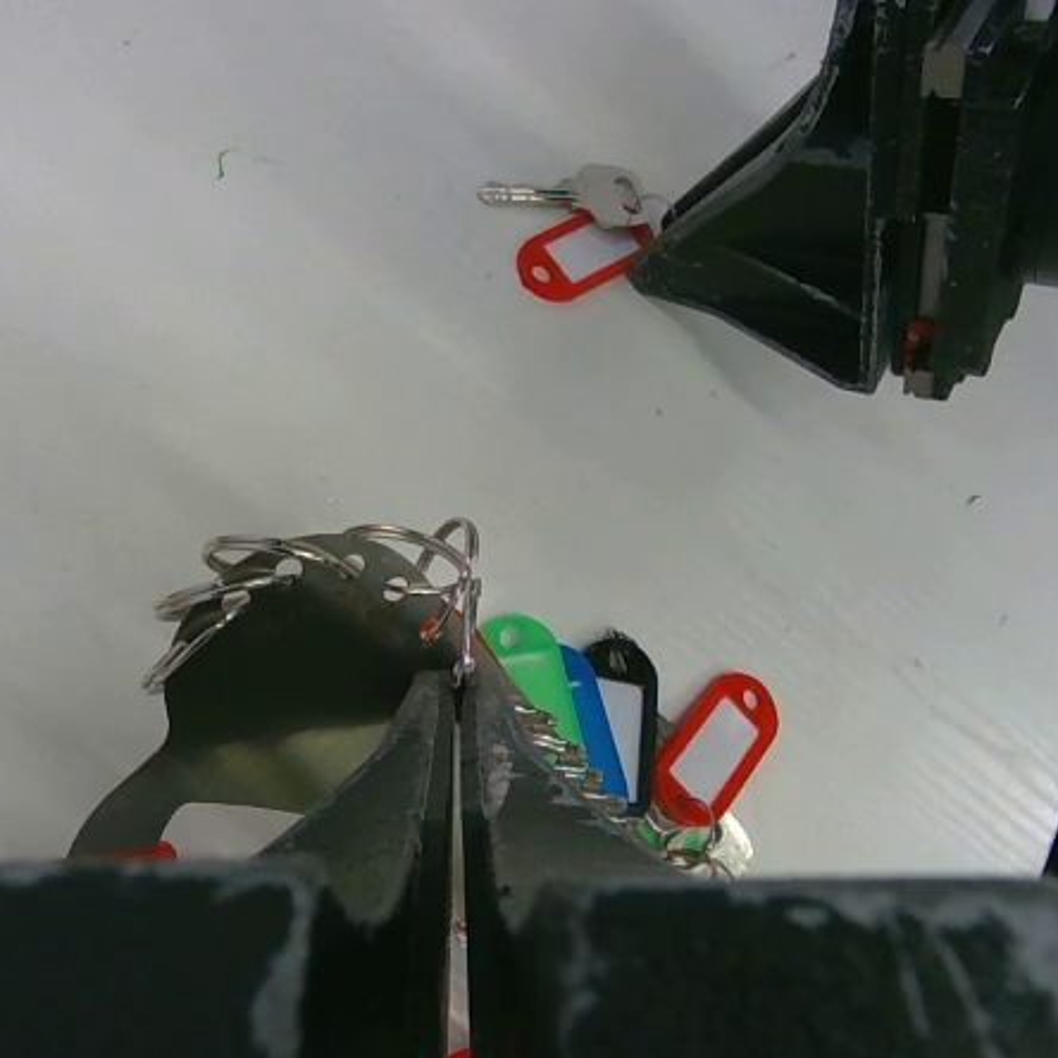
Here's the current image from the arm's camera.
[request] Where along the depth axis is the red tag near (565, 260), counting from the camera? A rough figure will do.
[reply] The depth is 0.27 metres.
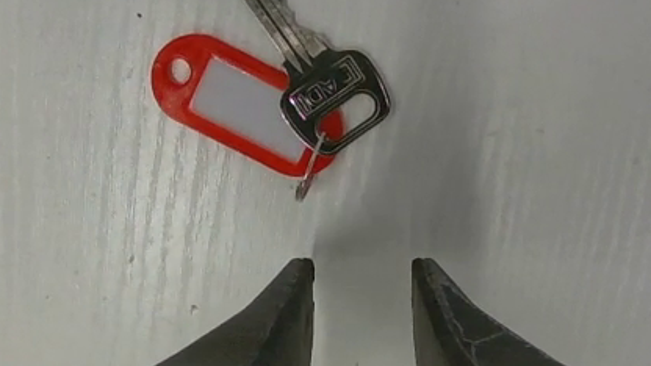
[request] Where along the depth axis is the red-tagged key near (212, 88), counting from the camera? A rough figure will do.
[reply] The depth is 0.15 metres.
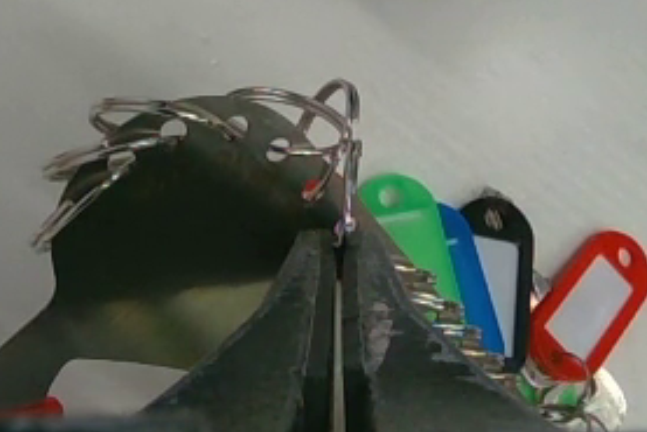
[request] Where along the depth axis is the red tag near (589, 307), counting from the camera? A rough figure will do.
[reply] The depth is 0.24 metres.
